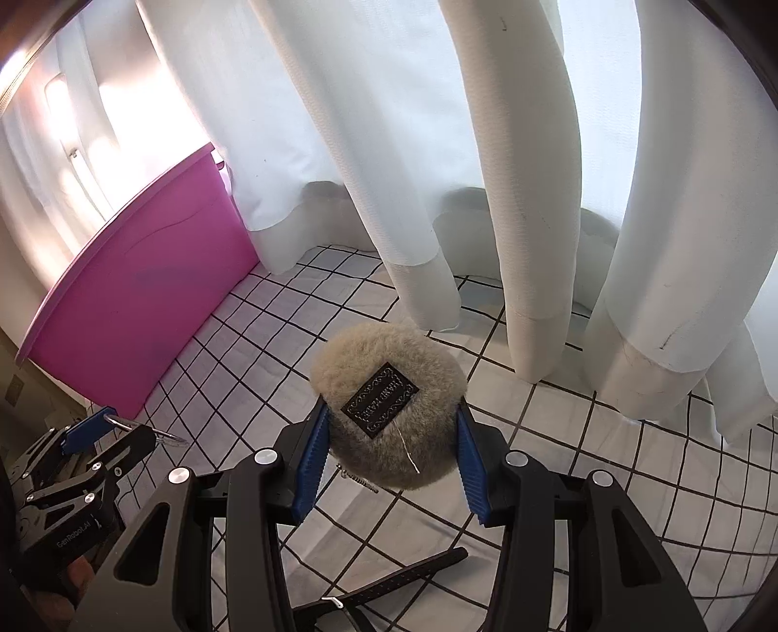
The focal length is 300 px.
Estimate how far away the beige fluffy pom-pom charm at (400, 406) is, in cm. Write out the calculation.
Physical size ≈ 4.9 cm
Endpoints: (322, 395), (454, 415)
Size in the image = √((454 - 322)² + (415 - 395)²) = 134 px
Depth = focal length × physical size / size in the image = 300 × 4.9 / 134 = 11.0 cm
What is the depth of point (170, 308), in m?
0.283
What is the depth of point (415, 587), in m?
0.130
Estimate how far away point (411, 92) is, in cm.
16.3
